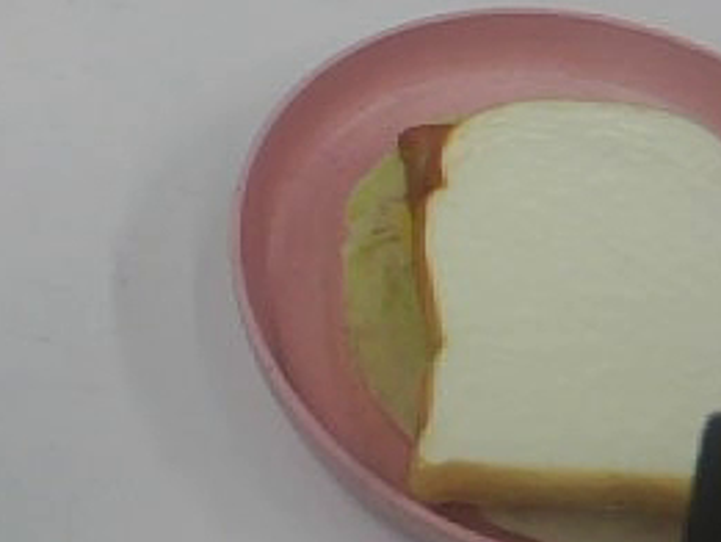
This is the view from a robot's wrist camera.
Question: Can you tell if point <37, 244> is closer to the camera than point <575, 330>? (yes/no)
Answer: No

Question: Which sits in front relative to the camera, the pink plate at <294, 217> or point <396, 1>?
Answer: pink plate at <294, 217>

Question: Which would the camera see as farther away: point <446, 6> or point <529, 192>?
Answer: point <446, 6>

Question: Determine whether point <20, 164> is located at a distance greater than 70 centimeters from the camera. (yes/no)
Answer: No

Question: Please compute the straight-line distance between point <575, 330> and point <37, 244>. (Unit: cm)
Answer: 17.7

